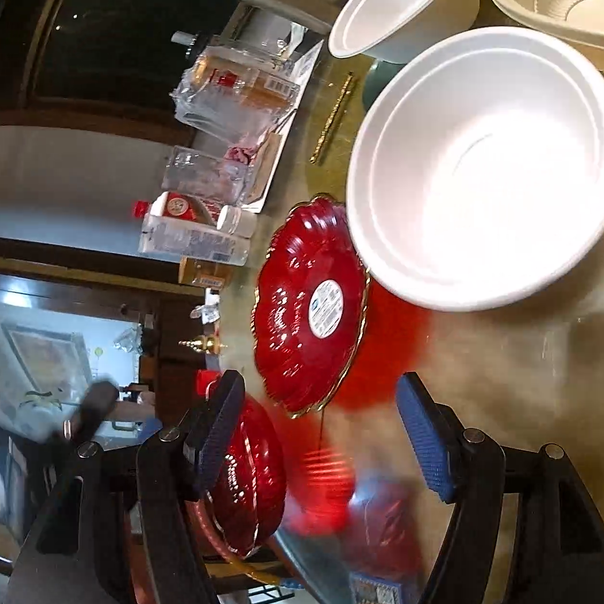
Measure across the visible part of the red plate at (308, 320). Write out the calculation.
True size ≈ 15.5 cm
Edges: (294, 416), (326, 195)
Size in the image = √((326 - 294)² + (416 - 195)²) = 223 px
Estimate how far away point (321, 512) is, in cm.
24.5
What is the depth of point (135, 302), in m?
1.425
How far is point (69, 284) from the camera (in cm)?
115.5
